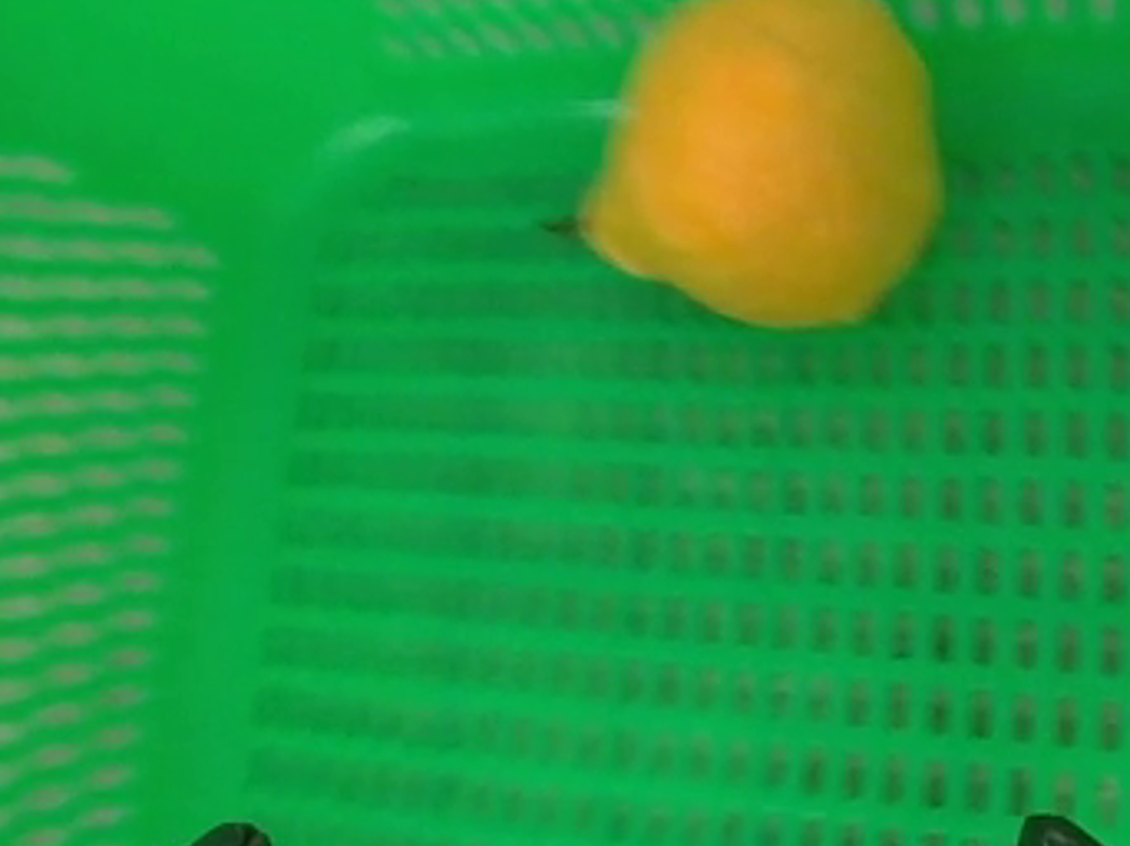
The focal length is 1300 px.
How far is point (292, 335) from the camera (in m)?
0.263
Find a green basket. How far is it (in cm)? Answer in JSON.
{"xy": [163, 451], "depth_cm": 24.8}
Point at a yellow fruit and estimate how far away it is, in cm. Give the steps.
Location: (768, 186)
Edge pixels: (633, 77), (938, 214)
Size in the image = √((938 - 633)² + (214 - 77)²) = 334 px
Physical size ≈ 5.2 cm
Depth = focal length · physical size / size in the image = 1300 · 5.2 / 334 = 20.2 cm
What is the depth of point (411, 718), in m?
0.240
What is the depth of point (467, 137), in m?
0.262
